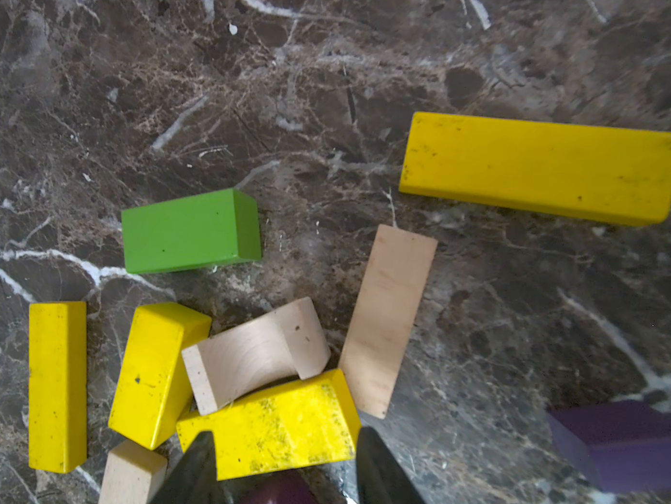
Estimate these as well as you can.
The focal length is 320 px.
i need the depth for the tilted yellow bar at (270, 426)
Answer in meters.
0.139 meters
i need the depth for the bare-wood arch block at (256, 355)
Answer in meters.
0.152 meters
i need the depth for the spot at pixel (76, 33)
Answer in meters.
0.187 meters
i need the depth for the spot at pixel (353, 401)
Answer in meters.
0.142 meters
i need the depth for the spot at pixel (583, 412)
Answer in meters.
0.139 meters
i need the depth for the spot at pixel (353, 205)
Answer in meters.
0.161 meters
